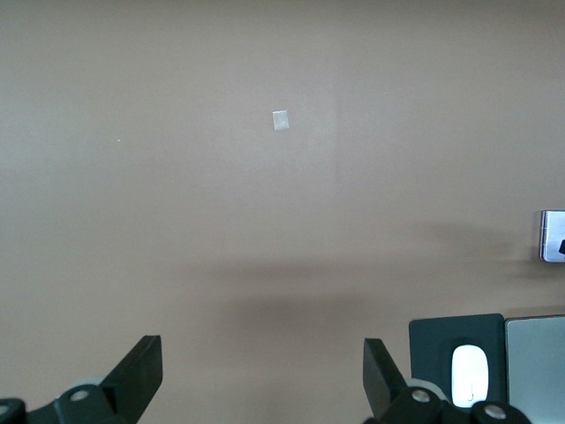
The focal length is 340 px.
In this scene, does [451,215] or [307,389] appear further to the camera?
[307,389]

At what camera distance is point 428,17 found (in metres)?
0.538

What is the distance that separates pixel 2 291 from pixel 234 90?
0.554 meters

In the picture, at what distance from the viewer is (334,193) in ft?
1.884

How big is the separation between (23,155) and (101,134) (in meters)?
0.146

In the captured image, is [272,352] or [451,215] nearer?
[451,215]

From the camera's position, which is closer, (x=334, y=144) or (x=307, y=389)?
(x=334, y=144)

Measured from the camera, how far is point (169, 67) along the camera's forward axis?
0.565 metres

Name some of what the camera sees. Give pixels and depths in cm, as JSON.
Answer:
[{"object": "silver laptop", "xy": [537, 362], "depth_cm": 57.5}, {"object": "white mouse", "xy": [470, 373], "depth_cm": 57.7}]

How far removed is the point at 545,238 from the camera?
1.850 ft

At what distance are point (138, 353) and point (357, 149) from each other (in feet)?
1.627

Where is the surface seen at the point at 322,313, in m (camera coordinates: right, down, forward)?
(0.065, 0.169, 0.595)

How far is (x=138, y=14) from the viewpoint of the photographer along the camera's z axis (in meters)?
0.558

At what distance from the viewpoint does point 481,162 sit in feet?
1.831

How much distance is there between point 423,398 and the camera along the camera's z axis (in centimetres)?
10.2

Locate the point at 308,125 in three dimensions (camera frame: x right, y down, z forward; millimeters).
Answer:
(38, -148, 564)

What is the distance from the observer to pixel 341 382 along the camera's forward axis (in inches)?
23.81

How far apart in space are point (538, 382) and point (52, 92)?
3.164ft
